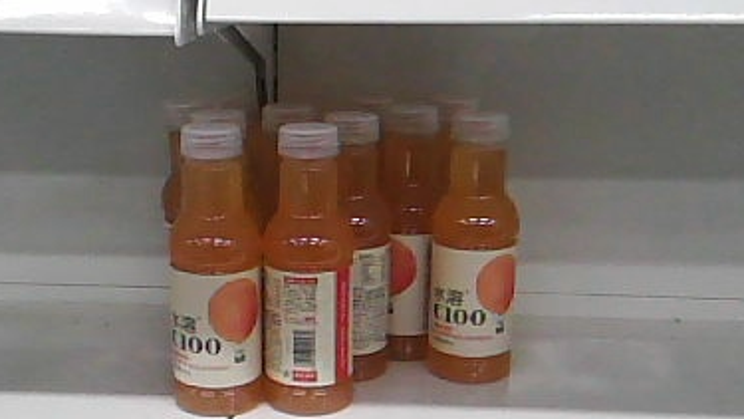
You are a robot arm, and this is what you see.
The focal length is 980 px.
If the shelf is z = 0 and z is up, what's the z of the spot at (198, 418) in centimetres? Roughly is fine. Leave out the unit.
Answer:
0
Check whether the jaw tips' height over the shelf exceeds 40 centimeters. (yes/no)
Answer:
No
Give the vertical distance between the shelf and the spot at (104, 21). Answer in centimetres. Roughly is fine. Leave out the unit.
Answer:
27
